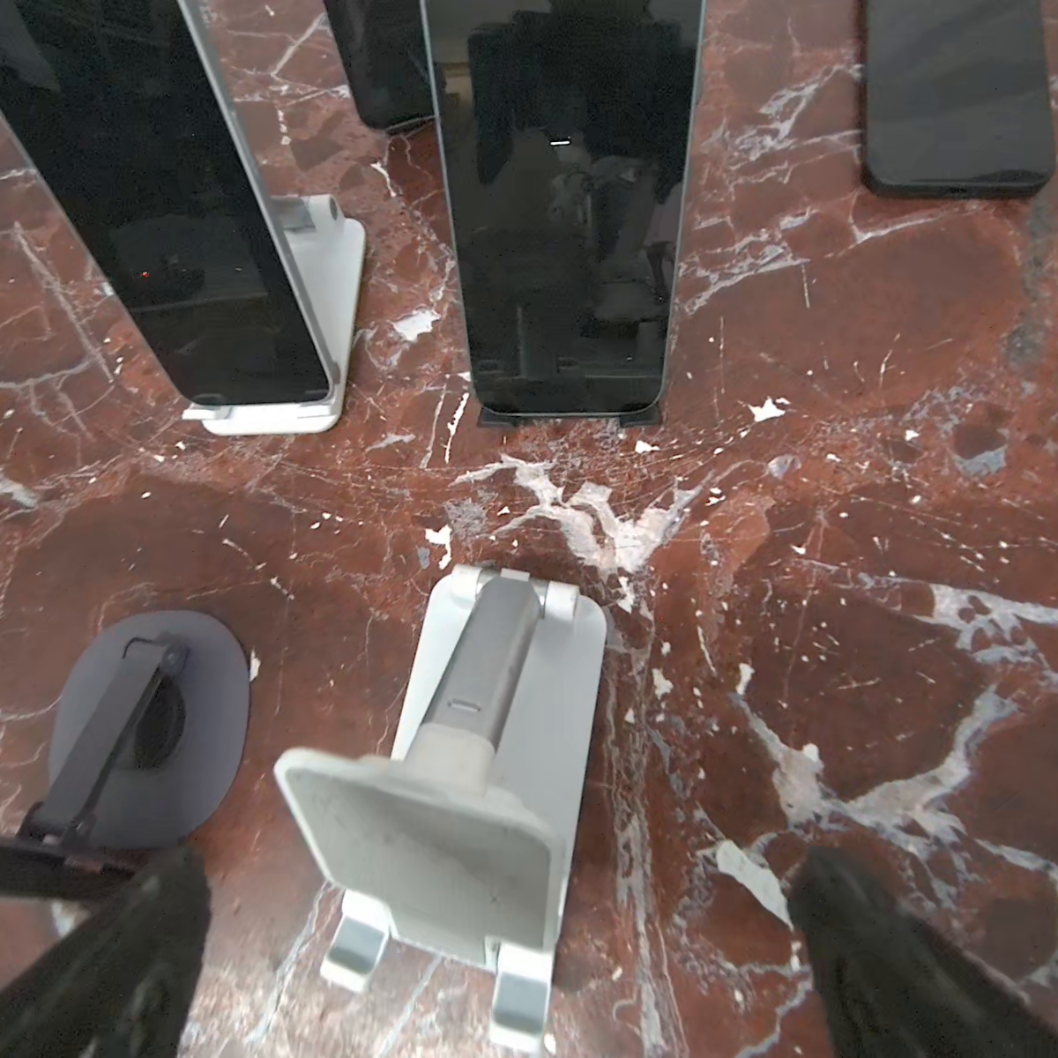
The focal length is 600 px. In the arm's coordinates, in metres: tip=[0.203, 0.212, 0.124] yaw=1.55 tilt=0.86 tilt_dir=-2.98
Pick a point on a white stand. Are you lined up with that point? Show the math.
White stand: pixel (454, 853)
Going straight down, the gripper lands at: (516, 854)
Offset right in the image ≈ -0.016 m
Offset up in the image ≈ 0.000 m
Image right, in the arm's axes = (cos(yaw), sin(yaw)) = (cos(1.55), sin(1.55)) = (0.021, 1.000)
Image up, in the arm's axes = (-sin(yaw), cos(yaw)) = (-1.000, 0.021)
Move = offset right × image right + offset up × image up = -0.016 × (0.021, 1.000) + 0.000 × (-1.000, 0.021) = (0.000, -0.016) m
Goal = tip + move = (0.203, 0.212) + (0.000, -0.016) = (0.203, 0.196) m
Length of the move = √(0.000² + (-0.016)²) = 0.016 m
Lined up (within 0.02 m)? 0.016 < 0.02, so yes
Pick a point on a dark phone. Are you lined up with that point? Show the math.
Dark phone: pixel (953, 71)
Going straight down, the gripper lands at: (516, 854)
Offset right in the image ≈ 0.194 m
Offset up in the image ≈ 0.293 m
Image right, in the arm's axes = (cos(yaw), sin(yaw)) = (cos(1.55), sin(1.55)) = (0.021, 1.000)
Image up, in the arm's axes = (-sin(yaw), cos(yaw)) = (-1.000, 0.021)
Move = offset right × image right + offset up × image up = 0.194 × (0.021, 1.000) + 0.293 × (-1.000, 0.021) = (-0.289, 0.200) m
Goal = tip + move = (0.203, 0.212) + (-0.289, 0.200) = (-0.086, 0.412) m
Length of the move = √((-0.289)² + 0.200²) = 0.351 m
Lined up (within 0.02 m)? 0.351 ≥ 0.02, so no
